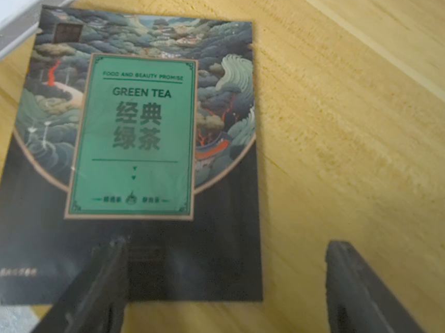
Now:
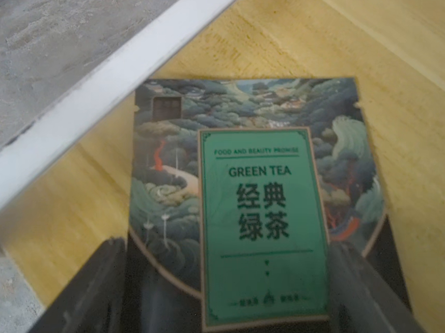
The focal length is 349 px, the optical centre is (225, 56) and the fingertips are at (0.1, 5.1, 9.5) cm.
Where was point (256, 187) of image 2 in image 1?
[136, 105]
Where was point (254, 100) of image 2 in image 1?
[153, 34]
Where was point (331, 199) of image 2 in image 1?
[205, 122]
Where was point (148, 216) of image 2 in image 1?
[33, 122]
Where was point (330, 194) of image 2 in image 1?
[205, 118]
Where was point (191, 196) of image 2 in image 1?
[74, 107]
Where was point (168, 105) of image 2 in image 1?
[69, 30]
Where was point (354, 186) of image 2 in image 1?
[231, 114]
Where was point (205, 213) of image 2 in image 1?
[84, 122]
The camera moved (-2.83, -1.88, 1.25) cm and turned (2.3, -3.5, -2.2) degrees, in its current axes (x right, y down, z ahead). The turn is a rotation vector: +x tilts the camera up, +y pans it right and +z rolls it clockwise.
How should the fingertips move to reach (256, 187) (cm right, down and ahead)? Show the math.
In image 1: (136, 105)
Lens distortion: small
Without the rotation = (136, 105) rotated by (-2.3, 3.5, 2.2) degrees = (156, 116)
Parallax in x = 156 - 256 = -100 px
Pixels from centre = 156 - 225 = -69 px
Depth = (focal length * move right - pixels from centre * move ahead) / parallax = (349 * (-2.83) - (-69) * 1.25) / (-100) = (-987.67 - (-86.25)) / (-100) = -901.42 / (-100) = 9.0 cm
Right of the camera ≈ 0.8 cm
Down from the camera ≈ 3.1 cm
From the fingertips = (right, down, depth) - fingertips = (0.8, 3.1, 9.0) - (0.1, 5.1, 9.5) = (0.7, -2.0, -0.5) cm
Would closing now pinch that exact spot? no
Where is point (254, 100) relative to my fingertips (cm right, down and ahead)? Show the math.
In image 1: (153, 34)
Lens distortion: small
Without the rotation = (153, 34) rotated by (-2.3, 3.5, 2.2) degrees = (176, 46)
Parallax in x = 176 - 254 = -78 px
Pixels from centre = 176 - 225 = -49 px
Depth = (focal length * move right - pixels from centre * move ahead) / parallax = (349 * (-2.83) - (-49) * 1.25) / (-78) = (-987.67 - (-61.25)) / (-78) = -926.42 / (-78) = 11.9 cm
Right of the camera = (x - centre x) * depth / focal length = (254 - 225) * 11.9 / 349 = 1.0 cm
Down from the camera = (y - centre y) * depth / focal length = (100 - 56) * 11.9 / 349 = 1.5 cm
From the fingertips = (right, down, depth) - fingertips = (1.0, 1.5, 11.9) - (0.1, 5.1, 9.5) = (0.9, -3.6, 2.4) cm
Would closing now pinch that exact spot? no
